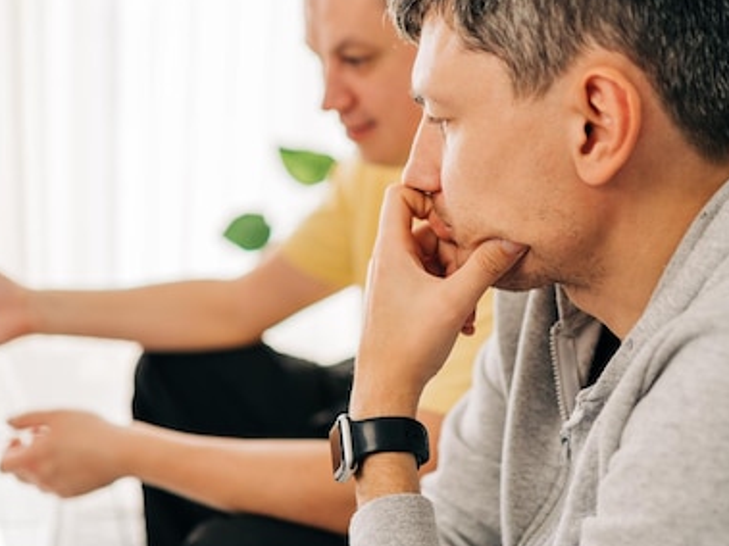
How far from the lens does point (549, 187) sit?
876mm

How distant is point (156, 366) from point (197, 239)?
1.33 meters

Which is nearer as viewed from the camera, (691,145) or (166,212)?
(691,145)

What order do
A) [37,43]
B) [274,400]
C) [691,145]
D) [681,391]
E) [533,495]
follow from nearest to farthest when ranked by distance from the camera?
[681,391] → [691,145] → [533,495] → [274,400] → [37,43]

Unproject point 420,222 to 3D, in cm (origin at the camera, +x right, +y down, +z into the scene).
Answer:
(6, -5, 109)

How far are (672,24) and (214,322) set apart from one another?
1.08 metres

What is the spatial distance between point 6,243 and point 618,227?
7.66ft

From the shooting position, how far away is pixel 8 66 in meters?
2.78

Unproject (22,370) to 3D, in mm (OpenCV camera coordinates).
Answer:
(-969, 275, 2986)

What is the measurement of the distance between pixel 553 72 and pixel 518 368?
0.35 m

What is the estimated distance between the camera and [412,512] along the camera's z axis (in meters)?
0.91

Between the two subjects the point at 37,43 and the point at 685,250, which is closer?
the point at 685,250

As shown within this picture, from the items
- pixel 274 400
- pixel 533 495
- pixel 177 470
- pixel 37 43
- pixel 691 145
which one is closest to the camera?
pixel 691 145

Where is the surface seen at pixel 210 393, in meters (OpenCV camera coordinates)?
(-0.25, 0.20, 1.73)

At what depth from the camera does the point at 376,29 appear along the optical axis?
1531 mm

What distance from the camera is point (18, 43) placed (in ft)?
9.10

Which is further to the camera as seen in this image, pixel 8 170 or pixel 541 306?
pixel 8 170

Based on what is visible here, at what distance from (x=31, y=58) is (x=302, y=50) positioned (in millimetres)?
724

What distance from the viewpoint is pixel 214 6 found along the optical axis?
285cm

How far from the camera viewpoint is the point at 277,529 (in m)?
1.34

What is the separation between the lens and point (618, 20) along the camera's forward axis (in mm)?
809

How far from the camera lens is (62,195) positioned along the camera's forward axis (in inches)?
115

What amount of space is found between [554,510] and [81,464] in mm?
608
